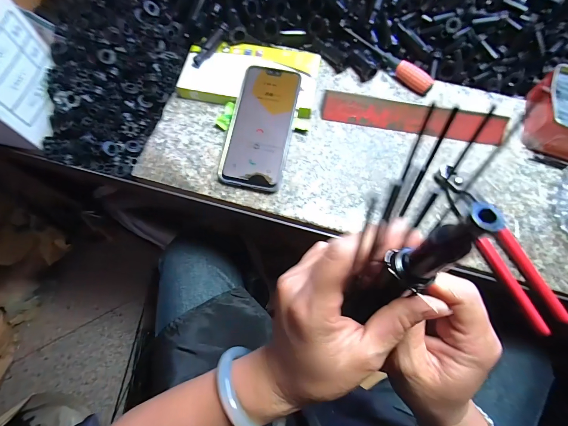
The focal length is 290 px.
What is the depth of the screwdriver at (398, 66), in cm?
39.7
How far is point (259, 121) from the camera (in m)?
0.350
